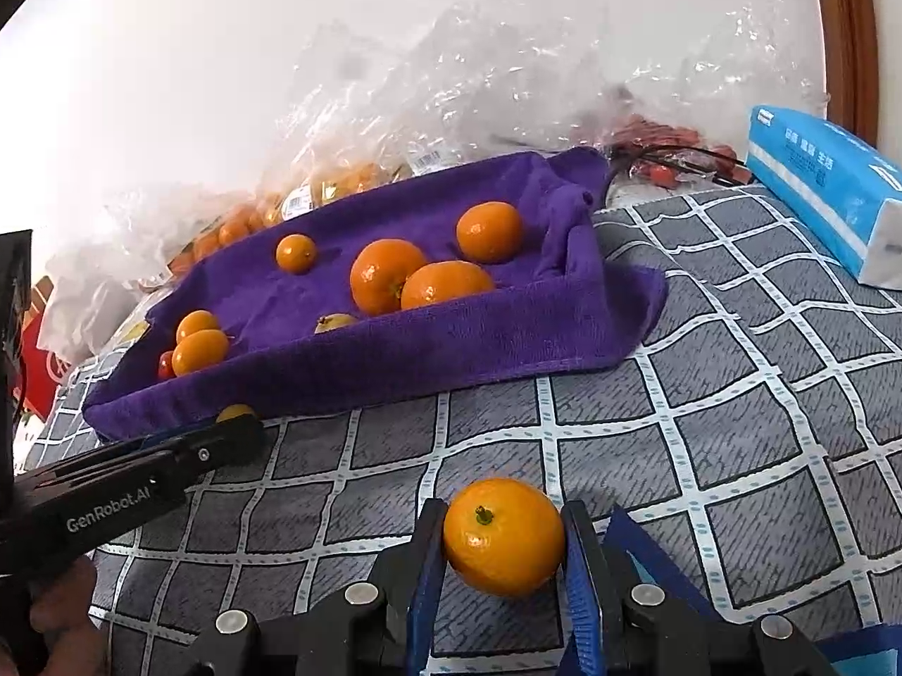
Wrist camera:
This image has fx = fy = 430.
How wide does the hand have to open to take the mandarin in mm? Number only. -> 29
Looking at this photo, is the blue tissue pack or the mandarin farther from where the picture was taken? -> blue tissue pack
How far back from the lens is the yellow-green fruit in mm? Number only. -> 178
